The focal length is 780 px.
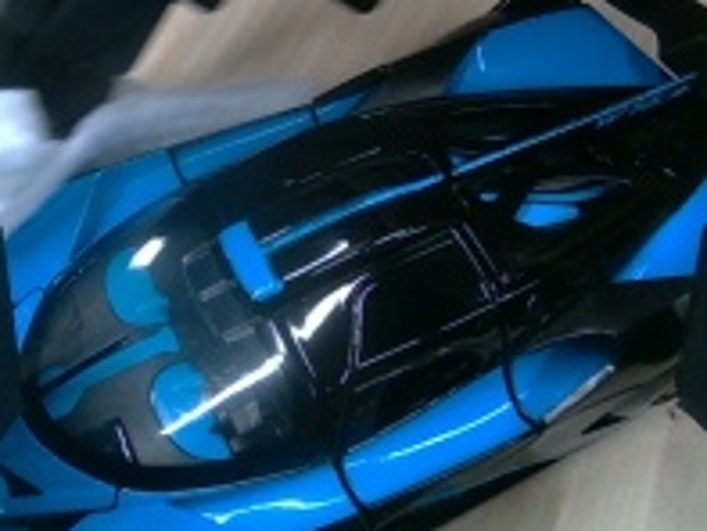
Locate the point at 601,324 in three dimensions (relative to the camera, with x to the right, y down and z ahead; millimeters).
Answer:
(31, 7, 103)

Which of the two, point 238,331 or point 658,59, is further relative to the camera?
point 658,59

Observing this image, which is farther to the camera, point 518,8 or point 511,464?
point 518,8

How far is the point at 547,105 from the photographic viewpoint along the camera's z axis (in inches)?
4.72

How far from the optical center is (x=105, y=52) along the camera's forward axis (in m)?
0.096

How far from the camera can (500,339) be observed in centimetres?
10.0

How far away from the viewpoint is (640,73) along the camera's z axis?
127 mm

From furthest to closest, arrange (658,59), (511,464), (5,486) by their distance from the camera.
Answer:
(658,59) > (511,464) > (5,486)

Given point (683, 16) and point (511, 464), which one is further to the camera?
point (683, 16)

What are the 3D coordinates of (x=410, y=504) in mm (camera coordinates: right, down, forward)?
(6, 28, 95)

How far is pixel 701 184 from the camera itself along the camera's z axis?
0.118 meters

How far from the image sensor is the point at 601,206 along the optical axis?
11.2 cm

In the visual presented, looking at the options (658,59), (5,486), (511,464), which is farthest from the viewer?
(658,59)

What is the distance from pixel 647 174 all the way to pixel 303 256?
5.4 centimetres

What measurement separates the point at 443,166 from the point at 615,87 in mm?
38

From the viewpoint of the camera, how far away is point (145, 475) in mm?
91

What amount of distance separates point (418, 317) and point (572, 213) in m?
0.029

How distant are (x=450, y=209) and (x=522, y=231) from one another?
10 millimetres

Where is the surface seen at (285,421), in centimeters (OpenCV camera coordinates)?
(-0.8, 1.8, 9.3)

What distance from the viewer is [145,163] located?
0.115 m

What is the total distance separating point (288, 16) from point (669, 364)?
10.8 centimetres

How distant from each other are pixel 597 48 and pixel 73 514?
0.105 metres

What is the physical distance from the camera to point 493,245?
0.335ft
